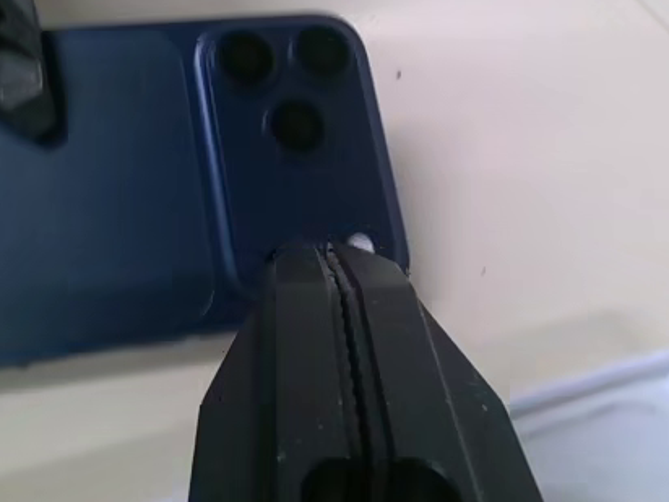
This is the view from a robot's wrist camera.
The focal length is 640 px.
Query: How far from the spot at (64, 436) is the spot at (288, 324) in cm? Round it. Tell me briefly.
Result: Looks like 9 centimeters.
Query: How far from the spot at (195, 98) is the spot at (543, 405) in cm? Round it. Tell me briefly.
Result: Looks like 11 centimeters.
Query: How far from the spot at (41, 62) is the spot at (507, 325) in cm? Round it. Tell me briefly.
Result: Looks like 13 centimeters.
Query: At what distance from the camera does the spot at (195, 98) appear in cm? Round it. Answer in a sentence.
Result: The depth is 14 centimeters.
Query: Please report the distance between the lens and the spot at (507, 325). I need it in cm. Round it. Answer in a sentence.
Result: The depth is 18 centimeters.
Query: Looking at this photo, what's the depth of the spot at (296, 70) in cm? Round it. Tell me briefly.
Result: Close to 15 centimeters.
